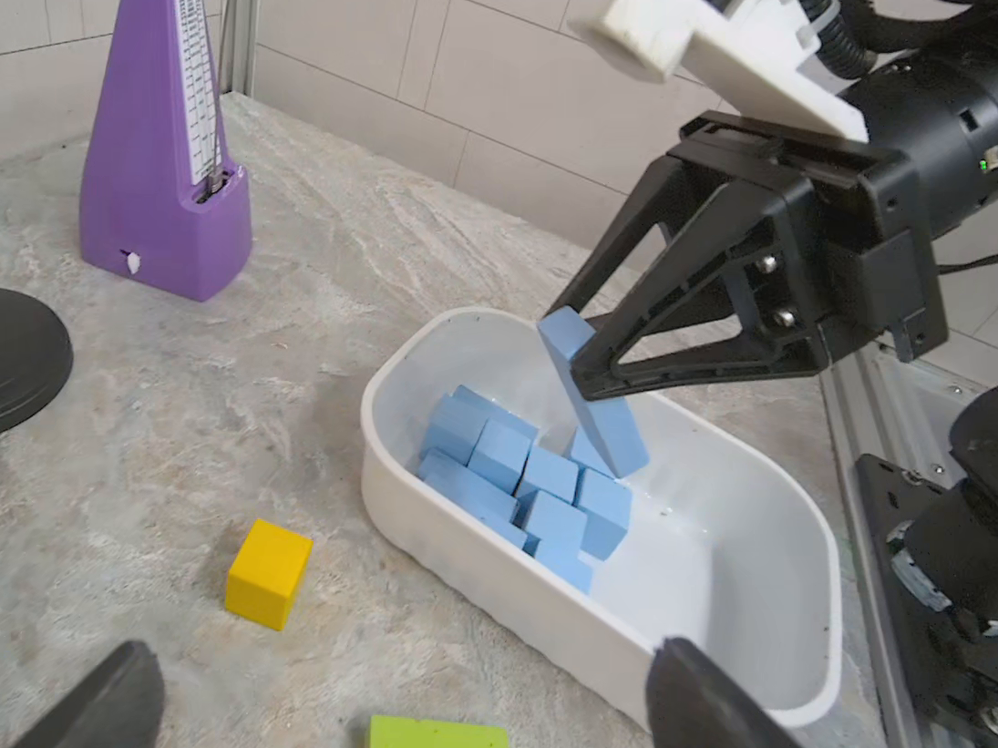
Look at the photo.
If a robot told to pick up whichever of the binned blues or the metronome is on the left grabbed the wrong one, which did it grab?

The binned blues.

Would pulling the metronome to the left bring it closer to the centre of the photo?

No.

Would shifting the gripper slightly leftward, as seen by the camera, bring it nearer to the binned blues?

No.

